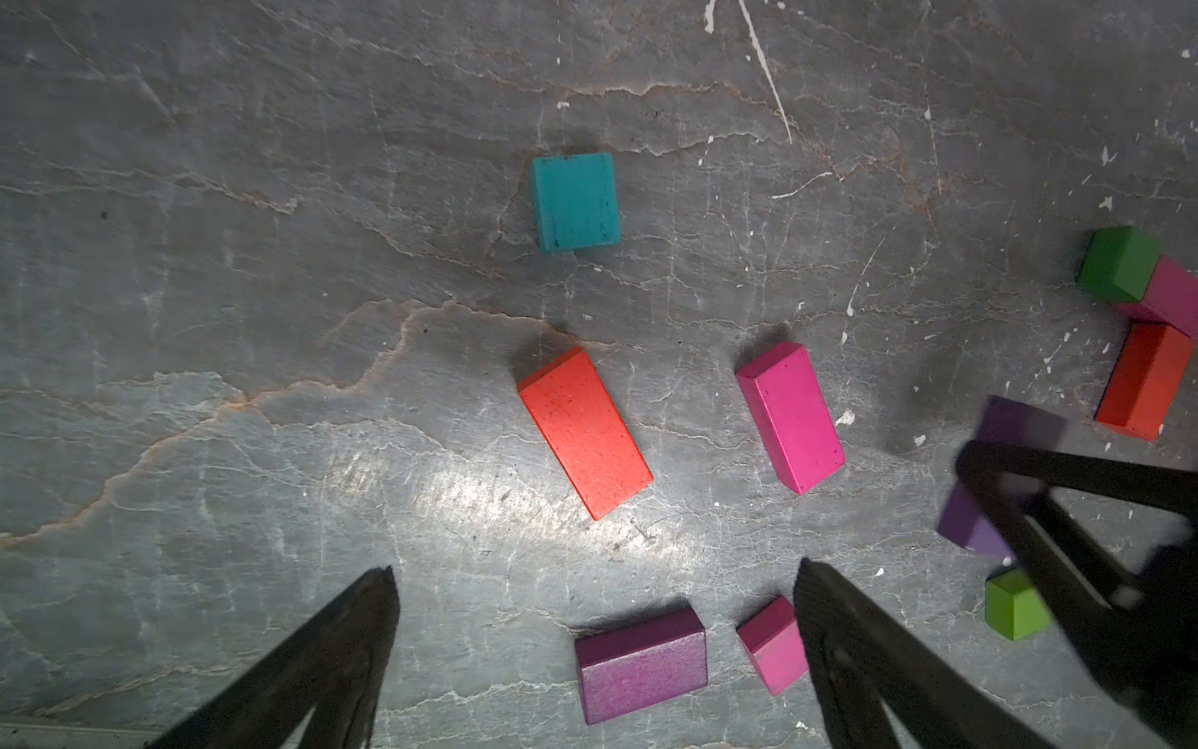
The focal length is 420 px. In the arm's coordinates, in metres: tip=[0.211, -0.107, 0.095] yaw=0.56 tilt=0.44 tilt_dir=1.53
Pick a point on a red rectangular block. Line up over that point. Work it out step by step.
Red rectangular block: pixel (583, 432)
Spot straight below the gripper: (544, 464)
Gap right in the image ≈ 0.012 m
Gap up in the image ≈ 0.016 m
Image right, in the arm's axes = (cos(yaw), sin(yaw)) = (cos(0.56), sin(0.56)) = (0.847, 0.531)
Image up, in the arm's axes = (-sin(yaw), cos(yaw)) = (-0.531, 0.847)
Move = gap right * image right + gap up * image up = 0.012 * (0.847, 0.531) + 0.016 * (-0.531, 0.847) = (0.002, 0.020) m
Goal = tip + move = (0.211, -0.107) + (0.002, 0.020) = (0.213, -0.087) m
Length of the move = sqrt(0.002^2 + 0.020^2) = 0.02010 m
Lined up before the move (within 0.02 m)? 0.02010 >= 0.02, so no
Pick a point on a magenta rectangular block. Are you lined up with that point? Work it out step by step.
Magenta rectangular block: pixel (790, 420)
Spot straight below the gripper: (544, 464)
Gap right in the image ≈ 0.108 m
Gap up in the image ≈ 0.015 m
Image right, in the arm's axes = (cos(yaw), sin(yaw)) = (cos(0.56), sin(0.56)) = (0.847, 0.531)
Image up, in the arm's axes = (-sin(yaw), cos(yaw)) = (-0.531, 0.847)
Move = gap right * image right + gap up * image up = 0.108 * (0.847, 0.531) + 0.015 * (-0.531, 0.847) = (0.084, 0.070) m
Goal = tip + move = (0.211, -0.107) + (0.084, 0.070) = (0.295, -0.037) m
Length of the move = sqrt(0.084^2 + 0.070^2) = 0.109 m
Lined up (within 0.02 m)? 0.109 >= 0.02, so no
